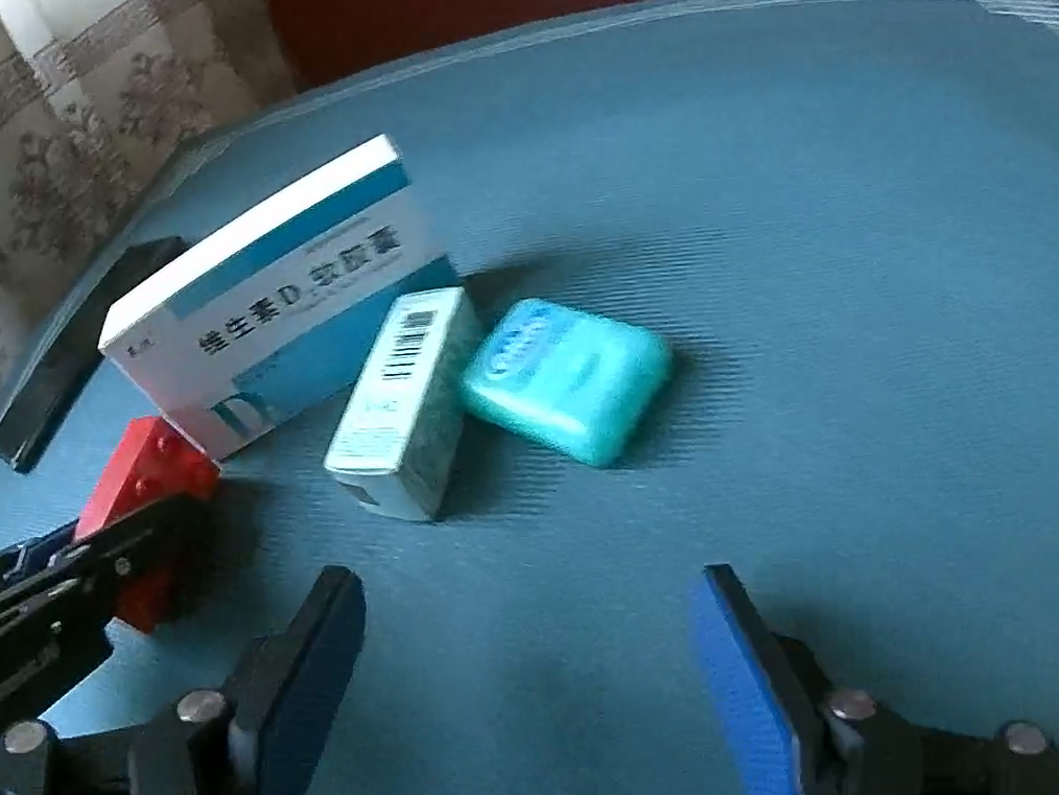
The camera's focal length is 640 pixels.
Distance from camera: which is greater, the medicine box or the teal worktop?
medicine box
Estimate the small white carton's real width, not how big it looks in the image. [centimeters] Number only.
3.0
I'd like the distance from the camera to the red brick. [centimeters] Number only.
17.3
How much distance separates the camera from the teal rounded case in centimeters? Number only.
15.4
